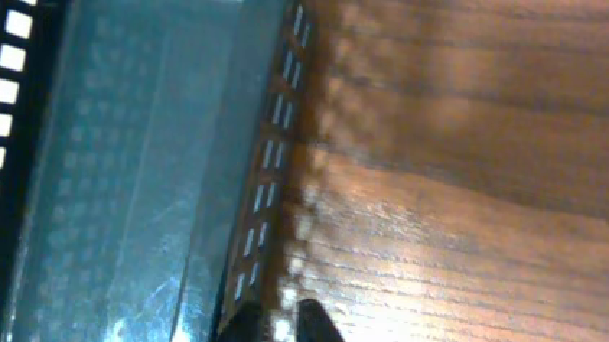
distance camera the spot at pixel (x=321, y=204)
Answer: 16.2 cm
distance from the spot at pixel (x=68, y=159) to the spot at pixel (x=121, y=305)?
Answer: 6.0 cm
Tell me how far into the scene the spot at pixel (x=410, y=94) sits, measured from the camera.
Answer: 15.6 cm
